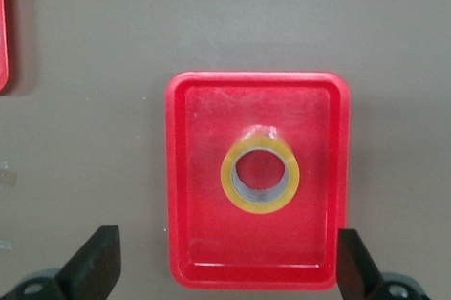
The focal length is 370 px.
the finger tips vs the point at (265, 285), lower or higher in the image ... higher
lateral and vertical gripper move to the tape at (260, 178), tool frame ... 2.0 cm right; 10.3 cm down
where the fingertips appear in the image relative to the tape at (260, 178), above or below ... below
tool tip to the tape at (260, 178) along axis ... 39.8 cm
